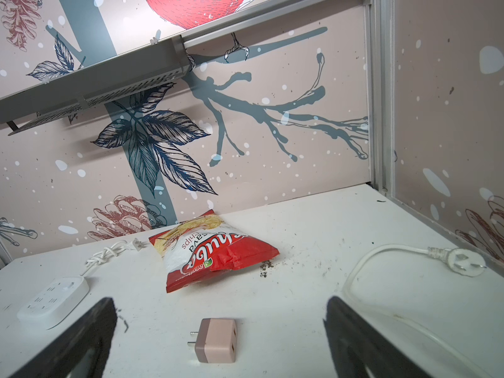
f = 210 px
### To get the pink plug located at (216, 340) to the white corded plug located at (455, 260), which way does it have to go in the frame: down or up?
up

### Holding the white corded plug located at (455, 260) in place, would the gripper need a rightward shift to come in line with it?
yes

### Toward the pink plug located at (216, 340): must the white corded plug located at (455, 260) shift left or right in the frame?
left

